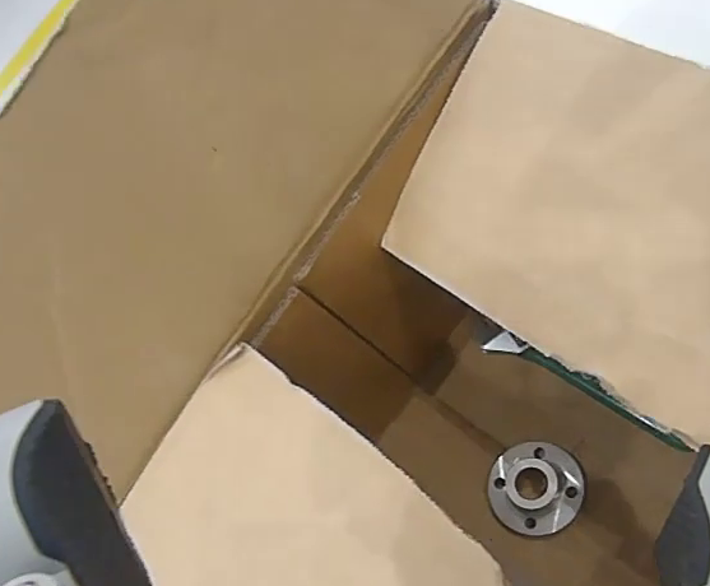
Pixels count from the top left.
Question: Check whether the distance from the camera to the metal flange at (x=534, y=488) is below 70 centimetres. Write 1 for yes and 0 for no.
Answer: 1

